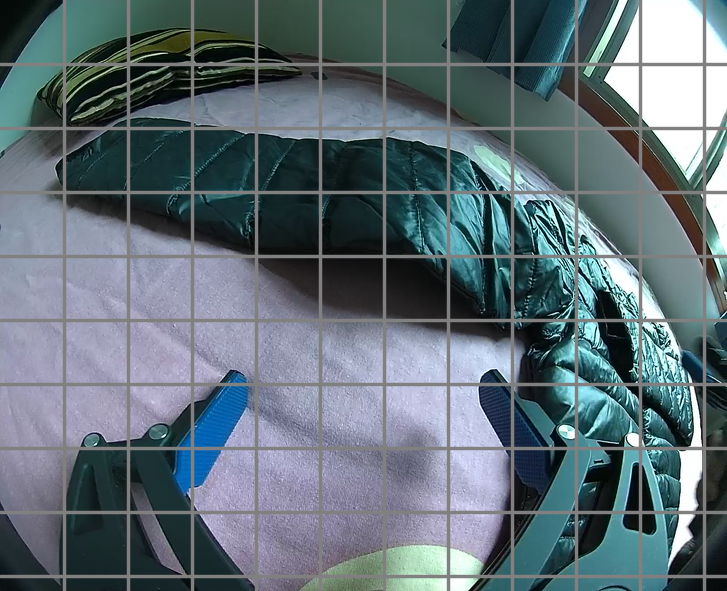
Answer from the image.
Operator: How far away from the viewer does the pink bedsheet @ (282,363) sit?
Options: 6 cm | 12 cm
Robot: 12 cm
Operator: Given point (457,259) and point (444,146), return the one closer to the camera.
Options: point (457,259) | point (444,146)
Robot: point (457,259)
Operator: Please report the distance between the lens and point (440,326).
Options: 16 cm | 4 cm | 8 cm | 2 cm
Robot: 16 cm
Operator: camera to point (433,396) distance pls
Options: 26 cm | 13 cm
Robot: 13 cm
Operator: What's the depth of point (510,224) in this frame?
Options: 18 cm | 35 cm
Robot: 18 cm
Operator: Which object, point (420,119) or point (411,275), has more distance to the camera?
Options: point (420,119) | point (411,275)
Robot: point (420,119)
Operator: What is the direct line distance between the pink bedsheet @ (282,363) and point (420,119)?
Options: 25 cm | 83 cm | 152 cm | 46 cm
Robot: 46 cm
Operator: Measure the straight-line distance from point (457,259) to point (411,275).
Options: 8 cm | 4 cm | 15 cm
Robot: 4 cm
